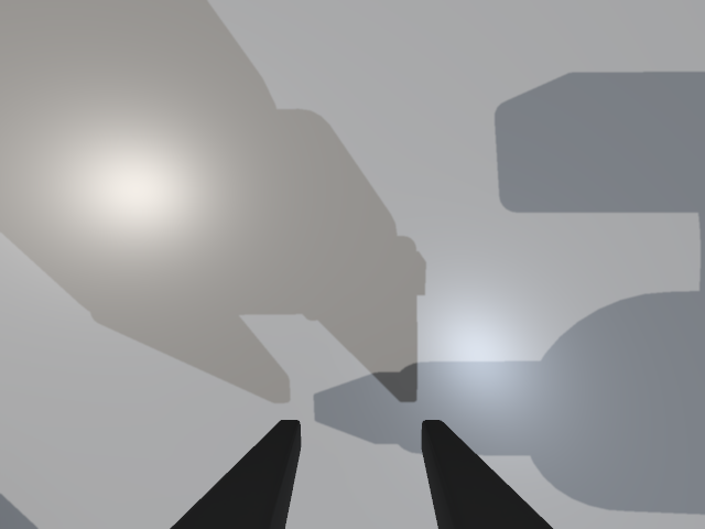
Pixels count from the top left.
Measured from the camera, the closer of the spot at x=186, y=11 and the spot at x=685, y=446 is the spot at x=186, y=11.
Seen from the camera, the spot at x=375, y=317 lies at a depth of 9.8 cm.
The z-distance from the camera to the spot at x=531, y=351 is 9.9 cm.
